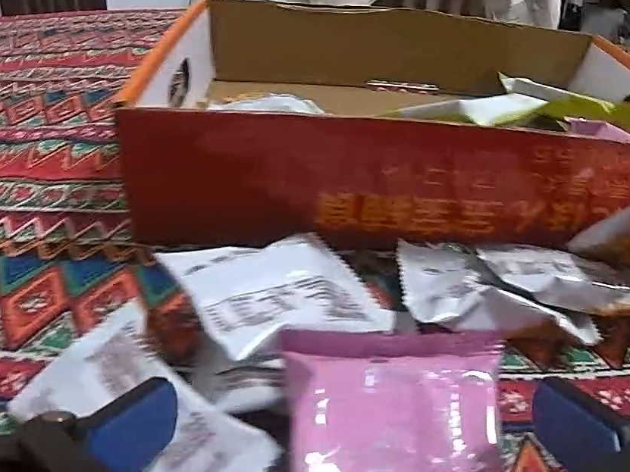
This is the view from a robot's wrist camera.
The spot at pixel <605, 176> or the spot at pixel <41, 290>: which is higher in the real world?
The spot at pixel <605, 176> is higher.
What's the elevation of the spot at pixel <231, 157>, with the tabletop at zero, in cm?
It's 4.9 centimeters up.
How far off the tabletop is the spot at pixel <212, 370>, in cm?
It's 2.2 centimeters up.
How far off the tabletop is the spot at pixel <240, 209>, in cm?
It's 2.3 centimeters up.
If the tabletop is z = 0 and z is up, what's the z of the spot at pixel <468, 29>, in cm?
It's 5.8 centimeters up.
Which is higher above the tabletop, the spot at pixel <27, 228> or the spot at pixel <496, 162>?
It's the spot at pixel <496, 162>.
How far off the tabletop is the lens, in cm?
It's 16.1 centimeters up.
